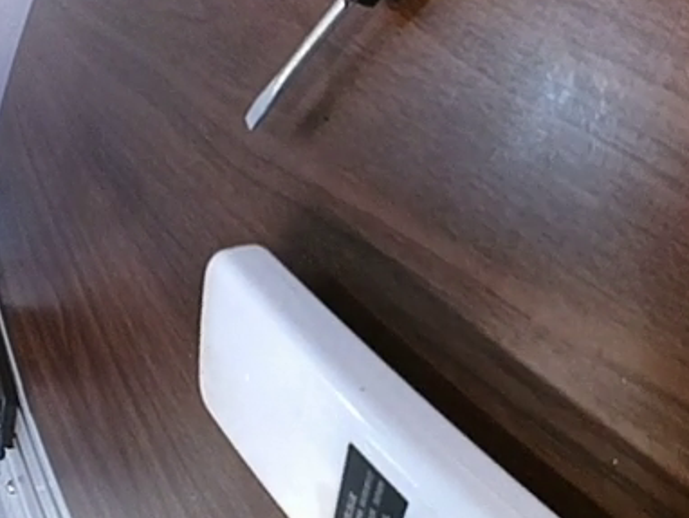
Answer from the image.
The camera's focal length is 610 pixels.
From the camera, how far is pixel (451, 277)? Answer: 13.1 cm.
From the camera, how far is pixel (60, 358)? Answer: 31.1 cm.
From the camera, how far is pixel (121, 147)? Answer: 26.4 cm.
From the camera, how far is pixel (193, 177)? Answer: 21.3 cm.
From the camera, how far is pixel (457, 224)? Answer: 13.1 cm.
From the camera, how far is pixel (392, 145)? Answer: 14.6 cm.
